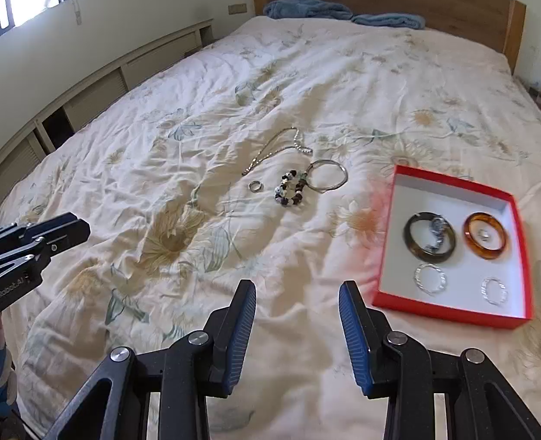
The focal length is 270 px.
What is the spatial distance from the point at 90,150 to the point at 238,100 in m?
0.437

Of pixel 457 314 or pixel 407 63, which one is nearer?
pixel 457 314

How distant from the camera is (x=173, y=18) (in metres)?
1.424

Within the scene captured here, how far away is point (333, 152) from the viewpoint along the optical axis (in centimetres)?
45.1

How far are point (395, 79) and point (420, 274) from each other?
0.638m

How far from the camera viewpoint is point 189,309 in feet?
0.972

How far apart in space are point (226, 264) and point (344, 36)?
1177 millimetres

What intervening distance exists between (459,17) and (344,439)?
195.2cm

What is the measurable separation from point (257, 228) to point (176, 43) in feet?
6.311

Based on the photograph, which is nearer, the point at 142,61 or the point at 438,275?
the point at 438,275

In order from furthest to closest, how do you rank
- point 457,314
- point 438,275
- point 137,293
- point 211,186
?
point 211,186 → point 137,293 → point 438,275 → point 457,314

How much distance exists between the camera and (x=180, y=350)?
2.82 inches

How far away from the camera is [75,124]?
1.163 m

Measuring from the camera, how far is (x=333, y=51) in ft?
2.783

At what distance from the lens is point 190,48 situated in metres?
1.725

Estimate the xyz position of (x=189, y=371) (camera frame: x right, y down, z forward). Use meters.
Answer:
(-0.024, 0.042, 0.064)

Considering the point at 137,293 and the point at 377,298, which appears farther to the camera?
the point at 137,293

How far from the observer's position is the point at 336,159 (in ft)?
1.444

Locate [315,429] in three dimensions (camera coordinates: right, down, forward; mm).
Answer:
(36, 197, 191)

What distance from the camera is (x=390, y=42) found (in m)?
0.903

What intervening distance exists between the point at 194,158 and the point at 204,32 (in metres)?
2.000

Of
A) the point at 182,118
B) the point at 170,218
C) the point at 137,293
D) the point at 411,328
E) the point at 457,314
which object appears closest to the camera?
the point at 457,314

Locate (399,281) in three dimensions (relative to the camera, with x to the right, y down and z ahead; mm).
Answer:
(150, 72, 281)
